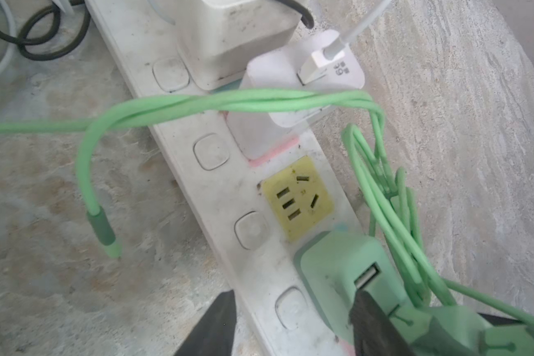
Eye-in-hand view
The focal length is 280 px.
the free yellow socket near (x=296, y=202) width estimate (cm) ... 3
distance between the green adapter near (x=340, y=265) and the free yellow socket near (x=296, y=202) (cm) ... 5
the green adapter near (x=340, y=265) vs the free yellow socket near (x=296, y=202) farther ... free yellow socket
